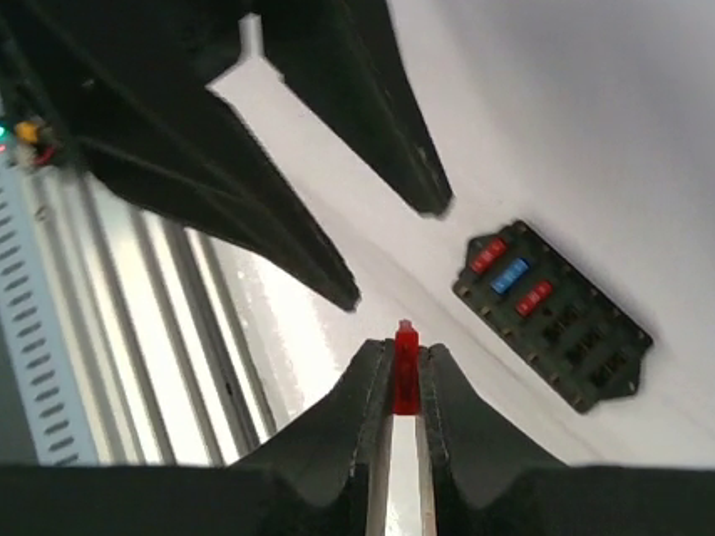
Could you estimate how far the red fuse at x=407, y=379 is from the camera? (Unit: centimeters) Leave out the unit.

11.4

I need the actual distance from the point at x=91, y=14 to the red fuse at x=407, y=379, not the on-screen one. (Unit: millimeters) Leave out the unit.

85

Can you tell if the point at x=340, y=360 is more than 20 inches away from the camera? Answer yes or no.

No.

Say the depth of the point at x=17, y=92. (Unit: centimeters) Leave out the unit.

45.1

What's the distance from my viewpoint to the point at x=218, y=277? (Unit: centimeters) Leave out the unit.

40.4

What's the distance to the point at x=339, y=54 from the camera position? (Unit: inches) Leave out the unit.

6.3

